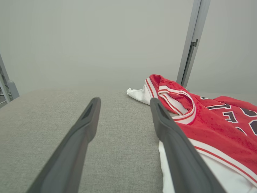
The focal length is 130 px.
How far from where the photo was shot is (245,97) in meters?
0.428

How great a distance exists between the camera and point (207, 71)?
700mm

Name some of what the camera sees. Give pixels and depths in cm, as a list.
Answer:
- garment (226, 126): 24.2 cm

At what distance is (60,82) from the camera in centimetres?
77.3

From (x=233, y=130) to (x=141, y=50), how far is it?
0.536m

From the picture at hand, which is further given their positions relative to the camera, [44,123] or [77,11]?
[77,11]

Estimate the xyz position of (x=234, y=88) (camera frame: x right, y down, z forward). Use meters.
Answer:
(0.618, -0.044, 0.743)

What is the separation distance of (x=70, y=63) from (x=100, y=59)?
171 mm

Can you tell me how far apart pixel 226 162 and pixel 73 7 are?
0.749 m

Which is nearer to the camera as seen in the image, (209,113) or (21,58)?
(209,113)

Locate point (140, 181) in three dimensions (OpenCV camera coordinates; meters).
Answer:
(0.017, 0.118, 0.184)

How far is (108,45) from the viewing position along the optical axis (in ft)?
2.146

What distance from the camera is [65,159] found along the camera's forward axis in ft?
0.200

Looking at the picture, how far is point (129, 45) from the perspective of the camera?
64.9 centimetres

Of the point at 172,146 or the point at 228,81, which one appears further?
the point at 228,81

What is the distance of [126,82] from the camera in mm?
750

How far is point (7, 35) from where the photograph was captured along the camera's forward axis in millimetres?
654

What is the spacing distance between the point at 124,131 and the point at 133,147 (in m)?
0.043
